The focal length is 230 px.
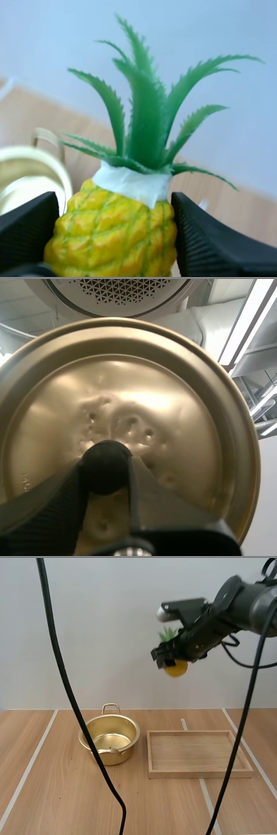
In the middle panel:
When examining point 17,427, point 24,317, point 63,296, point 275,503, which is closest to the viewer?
point 17,427

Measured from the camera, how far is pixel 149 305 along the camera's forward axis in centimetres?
122.6

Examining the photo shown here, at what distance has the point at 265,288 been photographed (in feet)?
4.542

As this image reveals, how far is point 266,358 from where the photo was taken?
242.2cm

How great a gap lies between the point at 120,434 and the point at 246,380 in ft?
12.928

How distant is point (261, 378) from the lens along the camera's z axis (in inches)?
140.38

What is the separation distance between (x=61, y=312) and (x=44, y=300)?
0.097 meters

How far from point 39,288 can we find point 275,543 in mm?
1265

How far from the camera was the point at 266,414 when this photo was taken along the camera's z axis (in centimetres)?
483.6

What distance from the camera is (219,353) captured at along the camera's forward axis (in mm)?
2070

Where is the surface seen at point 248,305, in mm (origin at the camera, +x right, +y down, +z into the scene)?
(731, -747, 1493)

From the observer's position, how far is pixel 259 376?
3.503 m

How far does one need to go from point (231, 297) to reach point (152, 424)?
2.219 meters

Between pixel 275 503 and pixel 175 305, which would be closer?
pixel 275 503

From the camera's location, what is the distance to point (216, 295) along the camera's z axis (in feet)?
6.152

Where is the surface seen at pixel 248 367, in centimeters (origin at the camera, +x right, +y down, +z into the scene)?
(121.9, -55.8, 247.8)

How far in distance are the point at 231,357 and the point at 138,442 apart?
2.103 metres

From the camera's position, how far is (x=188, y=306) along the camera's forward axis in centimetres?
201.0

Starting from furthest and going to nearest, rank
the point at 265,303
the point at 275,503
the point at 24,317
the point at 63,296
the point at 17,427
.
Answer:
the point at 24,317 > the point at 265,303 > the point at 63,296 > the point at 275,503 > the point at 17,427

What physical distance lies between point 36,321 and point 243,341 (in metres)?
1.802

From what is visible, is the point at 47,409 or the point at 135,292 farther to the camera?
the point at 135,292

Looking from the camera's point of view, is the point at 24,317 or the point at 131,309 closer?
the point at 131,309

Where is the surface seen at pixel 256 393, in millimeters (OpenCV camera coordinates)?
(2077, -422, 3957)
